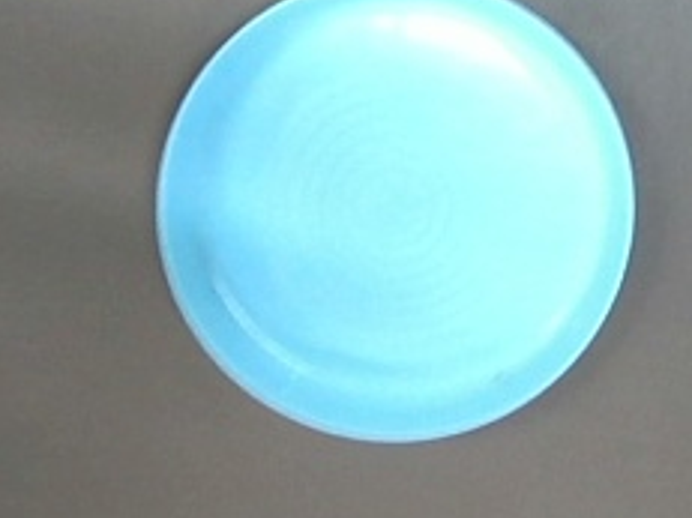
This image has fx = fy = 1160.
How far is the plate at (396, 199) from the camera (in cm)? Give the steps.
Physical size: about 18.7 cm
Edge pixels: (157, 208), (633, 208)
Size in the image = 633 - 157 = 476 px
Depth = focal length * physical size / size in the image = 1160 * 18.7 / 476 = 45.6 cm
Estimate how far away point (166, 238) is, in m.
0.456
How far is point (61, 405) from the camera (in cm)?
48.9
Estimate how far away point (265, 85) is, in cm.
45.7
